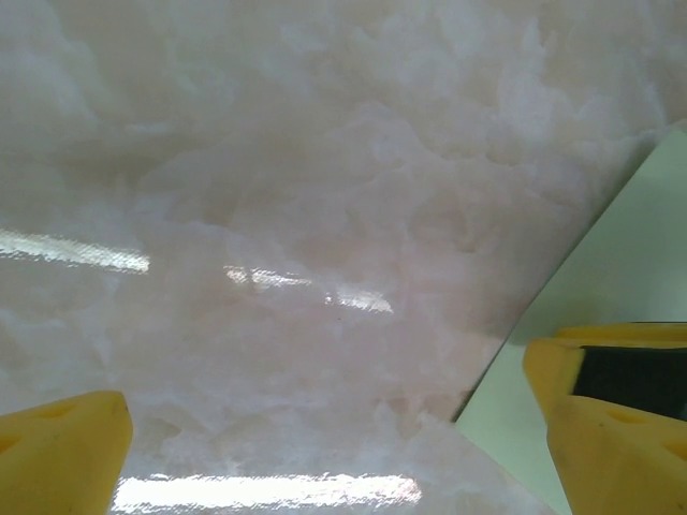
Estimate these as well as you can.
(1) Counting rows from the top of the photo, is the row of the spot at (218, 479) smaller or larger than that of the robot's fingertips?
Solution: Larger
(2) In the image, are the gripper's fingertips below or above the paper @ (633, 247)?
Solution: Below
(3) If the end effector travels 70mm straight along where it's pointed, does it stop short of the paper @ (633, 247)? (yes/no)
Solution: yes
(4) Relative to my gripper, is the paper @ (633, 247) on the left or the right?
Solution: Right!
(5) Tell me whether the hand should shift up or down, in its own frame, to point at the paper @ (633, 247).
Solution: Down
